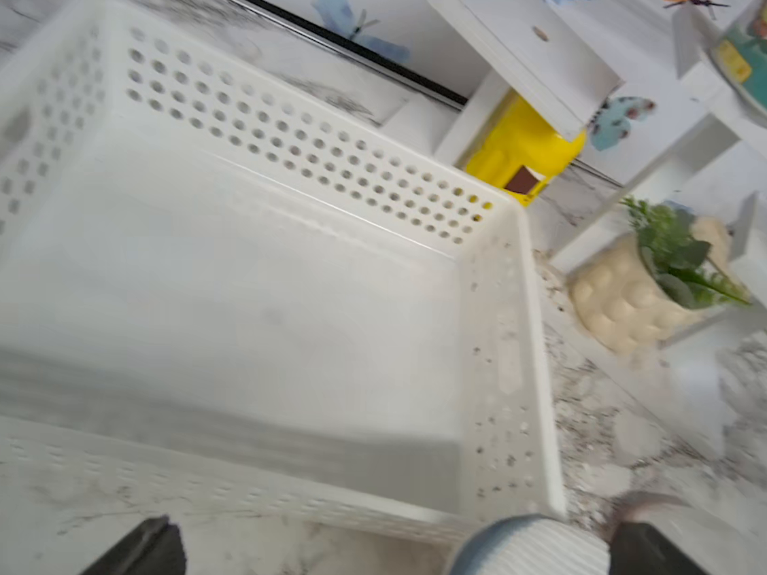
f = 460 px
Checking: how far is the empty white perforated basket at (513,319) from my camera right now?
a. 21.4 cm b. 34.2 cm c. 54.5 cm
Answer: b.
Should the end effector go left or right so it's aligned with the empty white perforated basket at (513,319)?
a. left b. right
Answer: b.
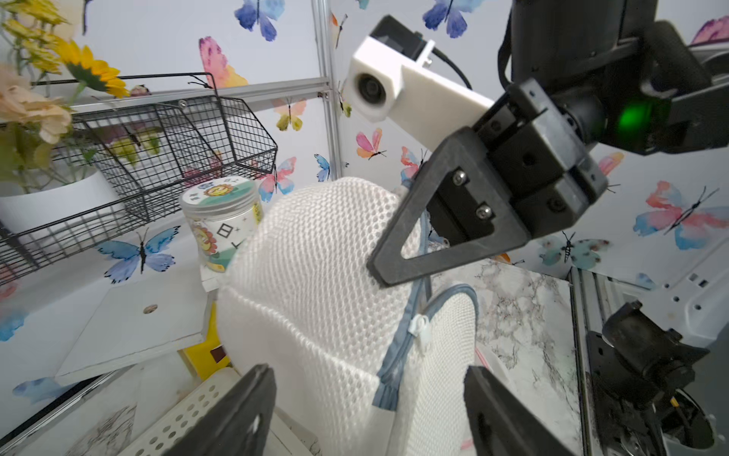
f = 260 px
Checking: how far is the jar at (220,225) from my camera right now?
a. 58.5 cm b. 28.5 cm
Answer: b.
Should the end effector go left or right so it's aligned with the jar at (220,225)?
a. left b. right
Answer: a.
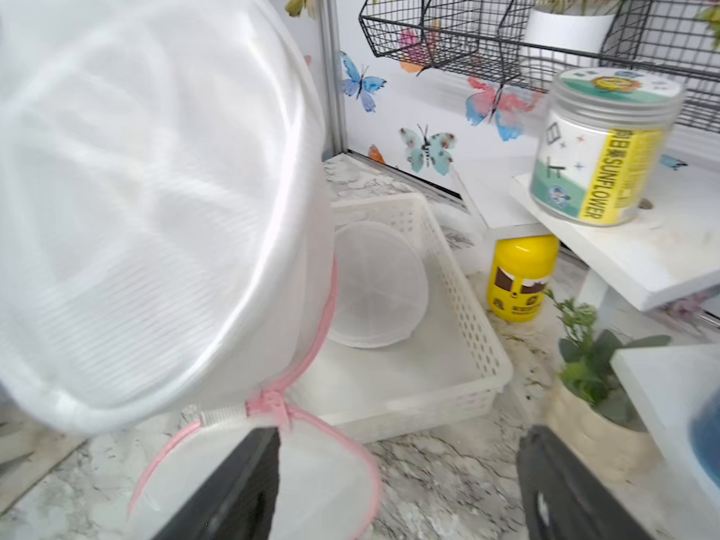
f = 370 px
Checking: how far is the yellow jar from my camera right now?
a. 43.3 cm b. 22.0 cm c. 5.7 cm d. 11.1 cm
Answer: a.
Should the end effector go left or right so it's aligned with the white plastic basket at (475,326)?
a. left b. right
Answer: b.
